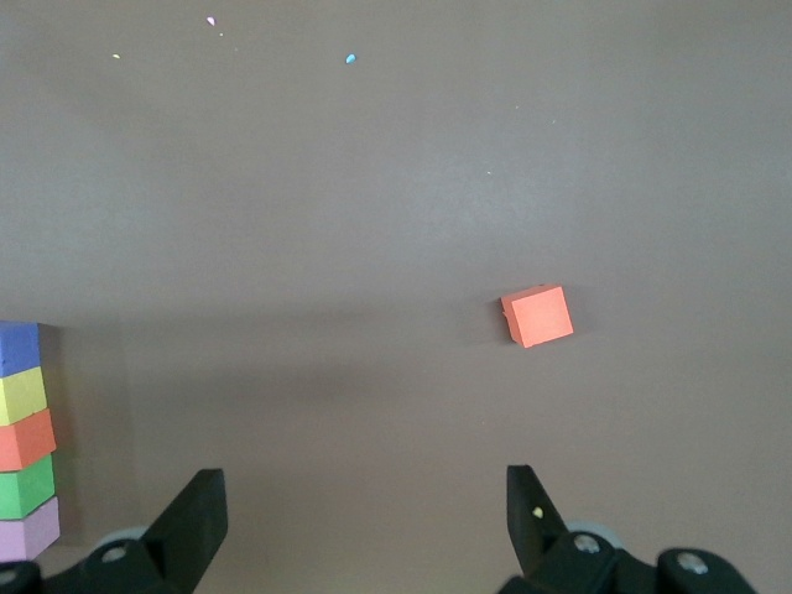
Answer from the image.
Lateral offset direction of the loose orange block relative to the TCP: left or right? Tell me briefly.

Right.

